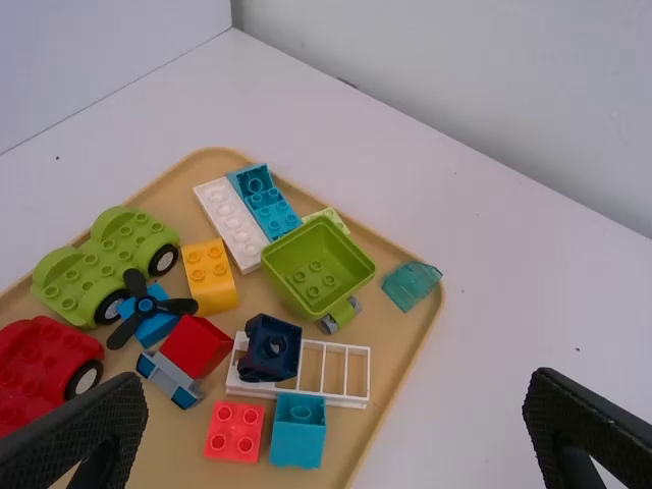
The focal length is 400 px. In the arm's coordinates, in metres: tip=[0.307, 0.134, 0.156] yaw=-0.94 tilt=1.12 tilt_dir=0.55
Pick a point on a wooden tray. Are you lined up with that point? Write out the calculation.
Wooden tray: pixel (392, 393)
Going straight down, the gripper lands: below the picture
Gap right in the picture ≈ 0.070 m
Gap up in the picture ≈ 0.062 m
Picture right, in the arm's axes = (cos(yaw), sin(yaw)) = (cos(-0.94), sin(-0.94)) = (0.590, -0.808)
Picture up, in the arm's axes = (-sin(yaw), cos(yaw)) = (0.808, 0.590)
Move = gap right * picture right + gap up * picture up = 0.070 * (0.590, -0.808) + 0.062 * (0.808, 0.590) = (0.091, -0.020) m
New position = tip + move = (0.307, 0.134) + (0.091, -0.020) = (0.398, 0.114) m
Length of the move = sqrt(0.091^2 + (-0.020)^2) = 0.093 m
Lined up (within 0.02 m)? 0.093 >= 0.02, so no
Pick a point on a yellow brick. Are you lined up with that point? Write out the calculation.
Yellow brick: pixel (210, 277)
Going straight down, the gripper lands: below the picture
Gap right in the picture ≈ -0.070 m
Gap up in the picture ≈ 0.134 m
Picture right, in the arm's axes = (cos(yaw), sin(yaw)) = (cos(-0.94), sin(-0.94)) = (0.590, -0.808)
Picture up, in the arm's axes = (-sin(yaw), cos(yaw)) = (0.808, 0.590)
Move = gap right * picture right + gap up * picture up = -0.070 * (0.590, -0.808) + 0.134 * (0.808, 0.590) = (0.067, 0.136) m
New position = tip + move = (0.307, 0.134) + (0.067, 0.136) = (0.374, 0.270) m
Length of the move = sqrt(0.067^2 + 0.136^2) = 0.152 m
Lined up (within 0.02 m)? 0.152 >= 0.02, so no
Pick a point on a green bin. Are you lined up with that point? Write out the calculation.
Green bin: pixel (317, 267)
Going straight down, the gripper lands: below the picture
Gap right in the picture ≈ 0.010 m
Gap up in the picture ≈ 0.150 m
Picture right, in the arm's axes = (cos(yaw), sin(yaw)) = (cos(-0.94), sin(-0.94)) = (0.590, -0.808)
Picture up, in the arm's axes = (-sin(yaw), cos(yaw)) = (0.808, 0.590)
Move = gap right * picture right + gap up * picture up = 0.010 * (0.590, -0.808) + 0.150 * (0.808, 0.590) = (0.127, 0.080) m
New position = tip + move = (0.307, 0.134) + (0.127, 0.080) = (0.434, 0.214) m
Length of the move = sqrt(0.127^2 + 0.080^2) = 0.150 m
Lined up (within 0.02 m)? 0.150 >= 0.02, so no
